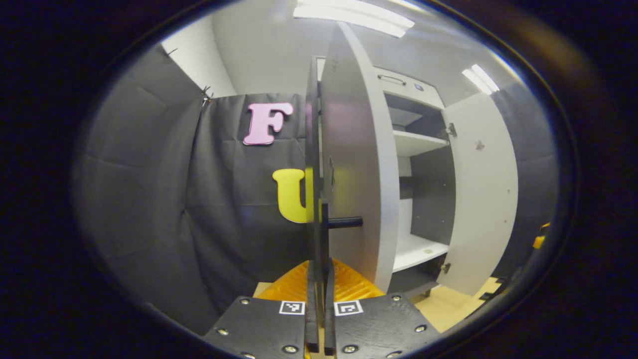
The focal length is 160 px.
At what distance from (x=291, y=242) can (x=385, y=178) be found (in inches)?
29.06

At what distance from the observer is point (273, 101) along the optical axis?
810 mm

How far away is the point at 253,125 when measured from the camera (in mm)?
753

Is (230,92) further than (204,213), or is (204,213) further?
(230,92)

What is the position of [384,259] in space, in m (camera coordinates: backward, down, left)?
(-0.105, 0.070, -0.053)

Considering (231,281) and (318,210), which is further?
(231,281)

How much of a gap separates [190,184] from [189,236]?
0.303 meters

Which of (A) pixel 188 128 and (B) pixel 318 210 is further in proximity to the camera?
(A) pixel 188 128

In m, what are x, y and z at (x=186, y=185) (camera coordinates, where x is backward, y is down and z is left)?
(-0.605, 0.022, 0.663)

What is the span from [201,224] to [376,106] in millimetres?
854

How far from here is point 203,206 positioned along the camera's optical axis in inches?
24.48

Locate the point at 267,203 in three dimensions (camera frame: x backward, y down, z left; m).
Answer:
(-0.726, 0.115, 0.241)

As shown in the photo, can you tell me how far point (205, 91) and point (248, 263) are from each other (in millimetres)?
1215

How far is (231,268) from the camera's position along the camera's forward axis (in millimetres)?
637

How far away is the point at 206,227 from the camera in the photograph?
61.5 cm

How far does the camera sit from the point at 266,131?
0.774 m

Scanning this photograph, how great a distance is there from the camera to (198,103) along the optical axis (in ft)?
2.194

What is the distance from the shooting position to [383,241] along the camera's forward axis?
4.05 inches

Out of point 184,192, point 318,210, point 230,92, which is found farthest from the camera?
point 230,92

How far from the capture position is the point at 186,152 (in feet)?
2.031

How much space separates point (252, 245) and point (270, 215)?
20.3cm

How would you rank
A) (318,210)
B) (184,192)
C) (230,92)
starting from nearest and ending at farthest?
(318,210) < (184,192) < (230,92)

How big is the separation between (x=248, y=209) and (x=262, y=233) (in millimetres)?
150
